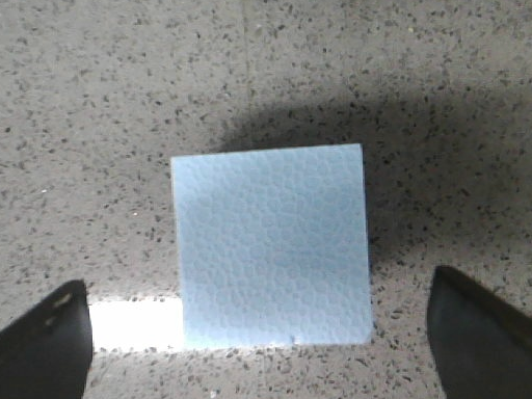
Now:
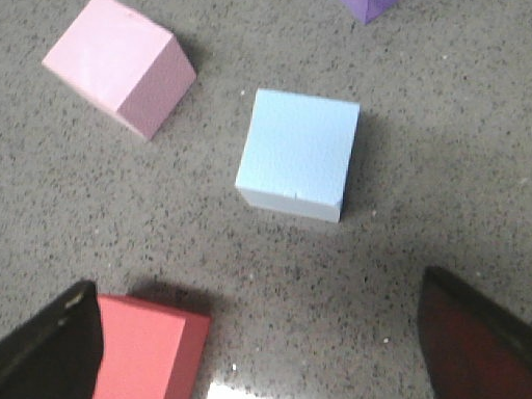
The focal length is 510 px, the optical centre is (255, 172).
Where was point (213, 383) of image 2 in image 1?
out of view
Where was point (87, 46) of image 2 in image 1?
out of view
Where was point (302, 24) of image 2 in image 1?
out of view
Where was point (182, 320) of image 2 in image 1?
out of view
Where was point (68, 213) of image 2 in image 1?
out of view
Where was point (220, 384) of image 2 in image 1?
out of view
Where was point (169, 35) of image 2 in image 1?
out of view
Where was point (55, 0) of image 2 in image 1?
out of view
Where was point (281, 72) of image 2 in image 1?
out of view
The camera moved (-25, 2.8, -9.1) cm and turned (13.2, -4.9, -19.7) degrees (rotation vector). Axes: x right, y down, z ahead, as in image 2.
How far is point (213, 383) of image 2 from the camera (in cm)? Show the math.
Match in image 1: out of view, so can't triangulate
Depth by eye: about 31.4 cm
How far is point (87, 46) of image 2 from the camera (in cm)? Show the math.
Match in image 1: out of view, so can't triangulate
Depth by eye: about 31.8 cm
